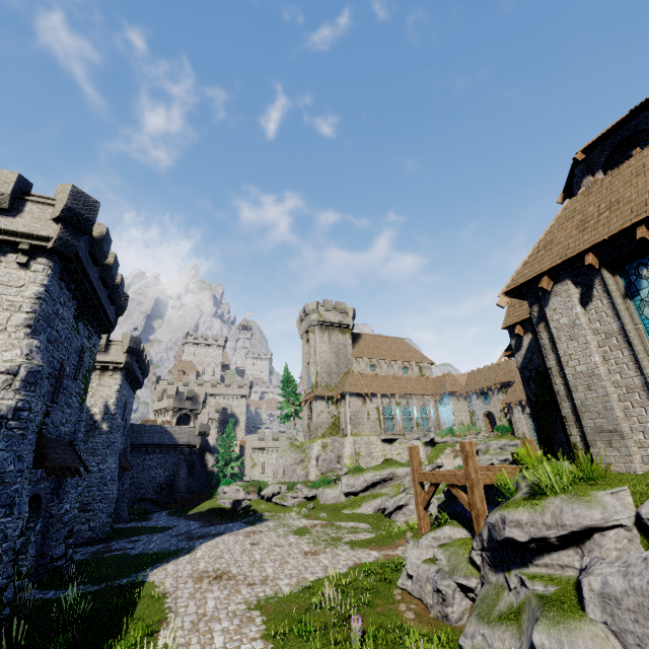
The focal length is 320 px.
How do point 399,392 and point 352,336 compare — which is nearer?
point 399,392

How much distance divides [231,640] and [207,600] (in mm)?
3318

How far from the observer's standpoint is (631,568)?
556 cm

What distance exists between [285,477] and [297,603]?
3488 cm

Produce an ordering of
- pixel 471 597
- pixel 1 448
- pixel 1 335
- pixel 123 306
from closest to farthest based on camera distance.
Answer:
1. pixel 471 597
2. pixel 1 448
3. pixel 1 335
4. pixel 123 306

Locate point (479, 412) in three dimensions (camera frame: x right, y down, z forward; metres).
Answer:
(21.40, 12.14, 44.91)

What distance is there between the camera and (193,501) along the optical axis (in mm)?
43312

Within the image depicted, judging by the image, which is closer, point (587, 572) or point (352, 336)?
point (587, 572)

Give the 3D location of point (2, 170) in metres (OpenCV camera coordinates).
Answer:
(-13.68, -6.53, 13.79)

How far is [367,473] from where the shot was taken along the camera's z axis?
30484 mm

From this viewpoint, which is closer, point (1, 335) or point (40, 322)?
point (1, 335)

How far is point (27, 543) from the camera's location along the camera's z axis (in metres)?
15.1

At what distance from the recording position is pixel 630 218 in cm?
856

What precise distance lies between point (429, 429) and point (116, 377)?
1566 inches

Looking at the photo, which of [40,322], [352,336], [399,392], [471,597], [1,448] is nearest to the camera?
[471,597]

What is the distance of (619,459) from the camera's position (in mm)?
8281

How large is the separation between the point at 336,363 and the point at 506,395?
22.4 metres

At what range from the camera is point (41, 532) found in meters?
15.6

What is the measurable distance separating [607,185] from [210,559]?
2373cm

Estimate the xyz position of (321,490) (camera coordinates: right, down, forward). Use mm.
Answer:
(-250, 16382, 32062)

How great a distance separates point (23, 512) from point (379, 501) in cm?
2392

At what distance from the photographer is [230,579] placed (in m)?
14.0

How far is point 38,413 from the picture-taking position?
12.8 m
